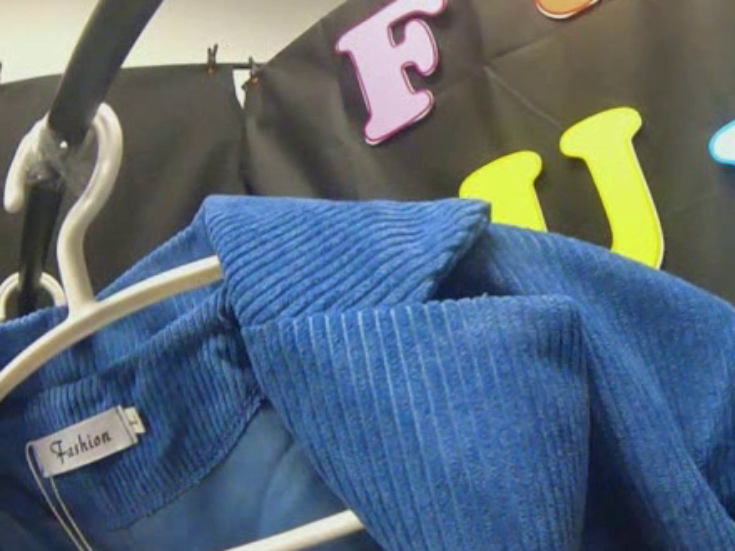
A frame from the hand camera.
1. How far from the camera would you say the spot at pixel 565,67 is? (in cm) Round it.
84 centimeters.
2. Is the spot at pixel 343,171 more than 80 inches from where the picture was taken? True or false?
False.
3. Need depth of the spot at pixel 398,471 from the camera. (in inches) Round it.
4 inches.
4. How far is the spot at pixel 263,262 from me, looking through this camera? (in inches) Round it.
6 inches.
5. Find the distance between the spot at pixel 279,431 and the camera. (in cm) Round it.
18 centimeters.
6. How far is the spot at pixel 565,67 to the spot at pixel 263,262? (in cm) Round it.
88 centimeters.
